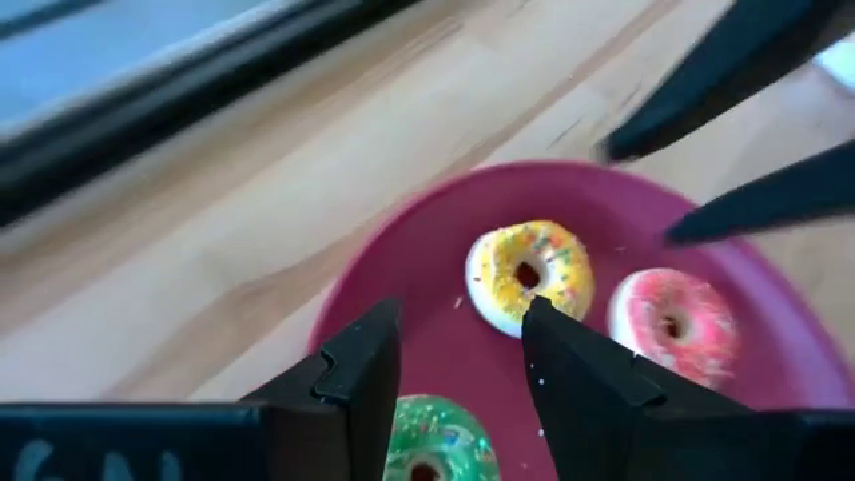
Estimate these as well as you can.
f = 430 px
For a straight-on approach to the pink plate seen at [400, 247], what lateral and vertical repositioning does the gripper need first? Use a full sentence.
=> Aligning the claw with the pink plate seen at [400, 247] in the tool frame takes 2.1 centimetres to the left and 0.0 centimetres up.
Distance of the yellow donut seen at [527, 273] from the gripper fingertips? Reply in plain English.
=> Straight-line range from the fingertips to the yellow donut seen at [527, 273]: 6.5 centimetres.
